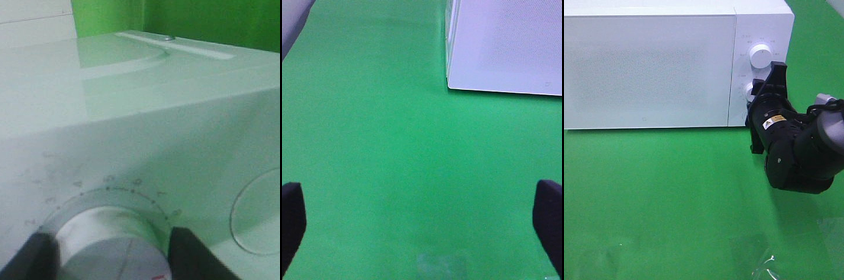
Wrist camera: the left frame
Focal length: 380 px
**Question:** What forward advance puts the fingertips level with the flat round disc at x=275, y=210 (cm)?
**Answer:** about 1.6 cm

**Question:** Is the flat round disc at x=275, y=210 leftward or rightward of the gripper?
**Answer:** right

